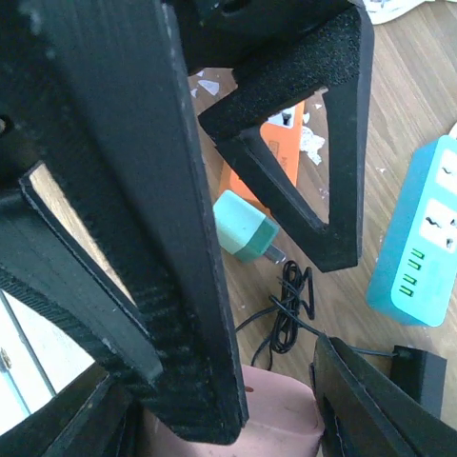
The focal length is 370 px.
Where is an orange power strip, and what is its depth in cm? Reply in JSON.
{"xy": [280, 132], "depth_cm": 27.2}
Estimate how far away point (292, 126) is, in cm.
27.6
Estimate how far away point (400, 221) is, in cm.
30.3
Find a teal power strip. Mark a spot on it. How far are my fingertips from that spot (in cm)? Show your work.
Where the fingertips would meet: pixel (229, 358), depth: about 9.6 cm
Teal power strip: pixel (418, 264), depth: about 28.2 cm
Ahead = object depth - fingertip depth = 28.2 - 9.6 = 18.6 cm
Right of the fingertips: about 14.4 cm
Down from the fingertips: about -0.7 cm
Straight-line distance = sqrt(ahead^2 + right^2 + down^2) = sqrt(18.6^2 + 14.4^2 + (-0.7)^2) = 23.5 cm
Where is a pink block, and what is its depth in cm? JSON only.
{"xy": [285, 426], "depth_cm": 7.9}
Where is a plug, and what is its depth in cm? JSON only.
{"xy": [247, 232], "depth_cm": 24.1}
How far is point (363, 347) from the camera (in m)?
0.289
